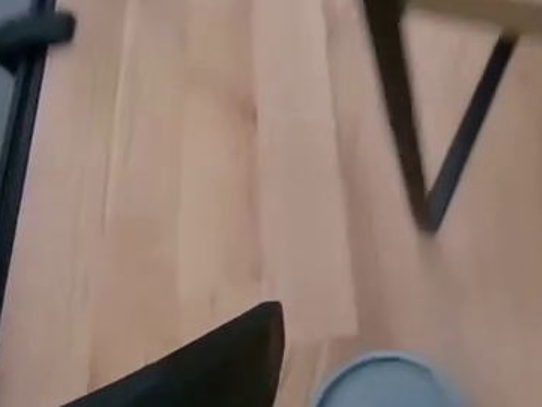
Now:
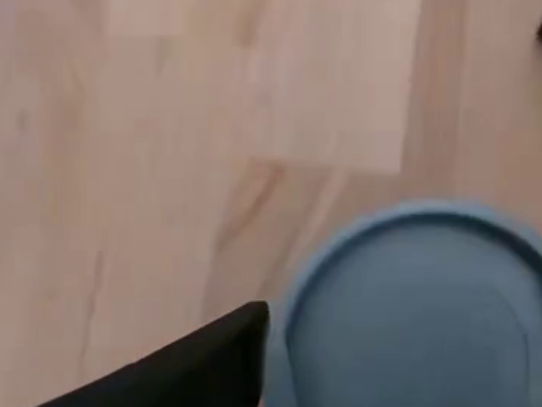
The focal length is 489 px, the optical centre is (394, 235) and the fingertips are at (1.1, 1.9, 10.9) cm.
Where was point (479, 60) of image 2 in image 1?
[389, 253]
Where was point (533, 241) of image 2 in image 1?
[438, 375]
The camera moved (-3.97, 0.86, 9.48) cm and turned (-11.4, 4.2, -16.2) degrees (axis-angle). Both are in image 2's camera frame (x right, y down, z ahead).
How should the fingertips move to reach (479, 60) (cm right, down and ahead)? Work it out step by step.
In image 1: (389, 253)
Lens distortion: small
With the camera's turn undone = (389, 253) rotated by (11.4, -4.2, 16.2) degrees = (362, 149)
Shift in x = 362 - 479 = -117 px
Pixels from centre = 362 - 394 = -32 px
Depth = (focal length * move right - pixels from centre * move ahead) / shift = (489 * (-3.97) - (-32) * 9.48) / (-117) = (-1941.33 - (-303.36)) / (-117) = -1637.97 / (-117) = 14.0 cm
Right of the camera = (x - centre x) * depth / focal length = (479 - 394) * 14.0 / 489 = 2.4 cm
Down from the camera = (y - centre y) * depth / focal length = (60 - 235) * 14.0 / 489 = -5.0 cm
Offset = (right, down, depth) - fingertips = (2.4, -5.0, 14.0) - (1.1, 1.9, 10.9) = (1.3, -6.9, 3.1) cm
Would the fingertips close on that exact spot? no
